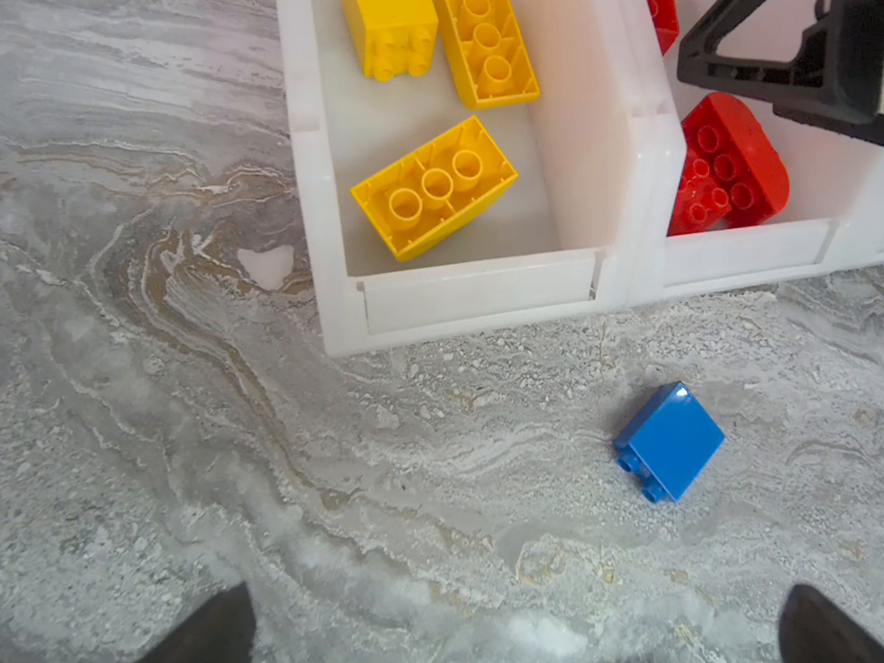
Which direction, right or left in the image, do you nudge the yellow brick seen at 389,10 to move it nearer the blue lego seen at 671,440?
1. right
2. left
1
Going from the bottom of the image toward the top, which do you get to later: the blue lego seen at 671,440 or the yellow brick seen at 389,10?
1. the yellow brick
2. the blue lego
1
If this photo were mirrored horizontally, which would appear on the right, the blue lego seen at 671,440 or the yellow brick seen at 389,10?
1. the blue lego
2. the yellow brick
2
